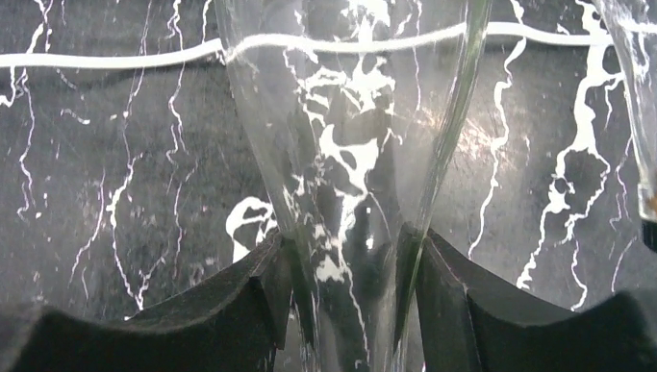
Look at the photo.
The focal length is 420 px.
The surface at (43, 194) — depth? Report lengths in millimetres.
191 mm
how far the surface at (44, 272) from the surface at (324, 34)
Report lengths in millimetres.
161 mm
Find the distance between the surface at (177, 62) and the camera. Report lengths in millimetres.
182 mm
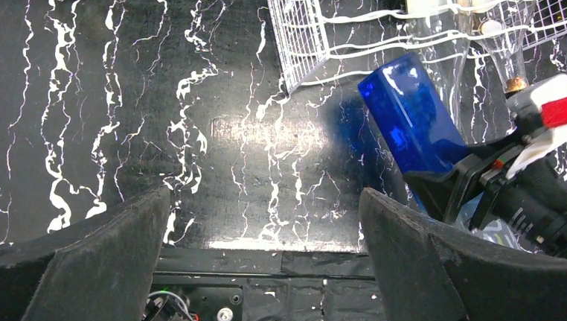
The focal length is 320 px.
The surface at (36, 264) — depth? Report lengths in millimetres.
63 mm
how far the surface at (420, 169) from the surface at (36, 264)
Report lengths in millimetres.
375 mm
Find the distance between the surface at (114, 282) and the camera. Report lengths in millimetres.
96 mm
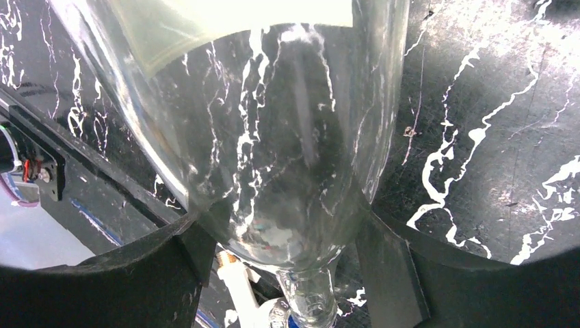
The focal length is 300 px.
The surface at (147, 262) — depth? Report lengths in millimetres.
72 mm
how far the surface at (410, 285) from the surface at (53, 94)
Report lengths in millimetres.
403 mm
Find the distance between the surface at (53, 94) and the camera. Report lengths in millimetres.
327 mm
